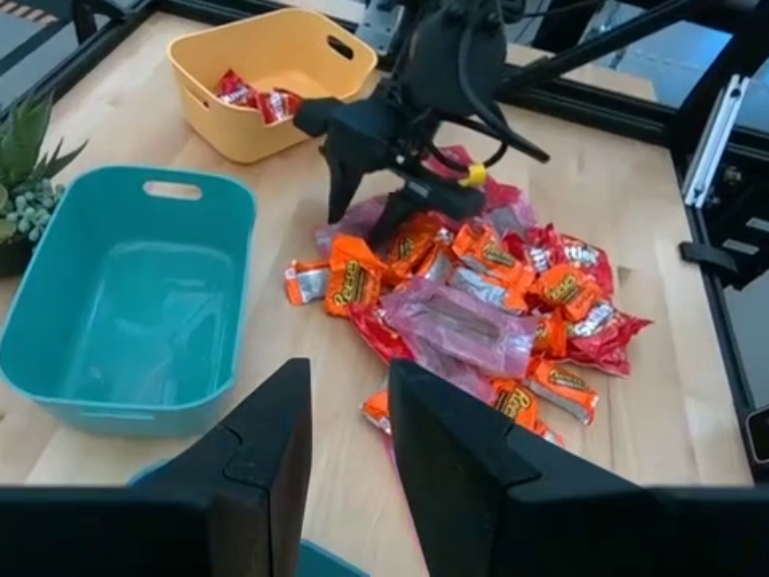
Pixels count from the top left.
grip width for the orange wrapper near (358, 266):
4.2 centimeters.
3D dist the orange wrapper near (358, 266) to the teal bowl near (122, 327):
19.7 centimeters.
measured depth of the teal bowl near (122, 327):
41.2 centimeters.
